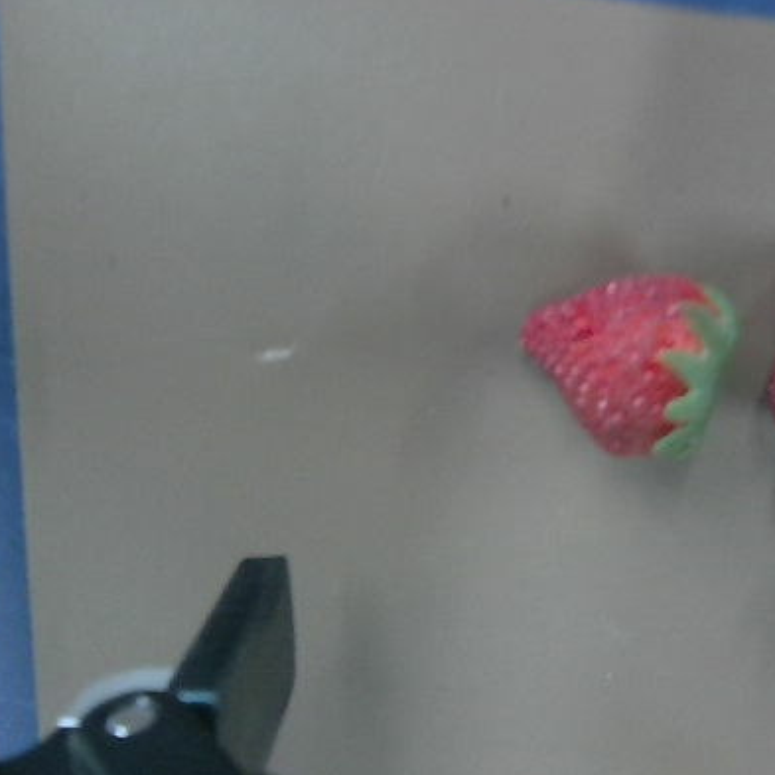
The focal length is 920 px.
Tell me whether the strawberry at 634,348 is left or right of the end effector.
right

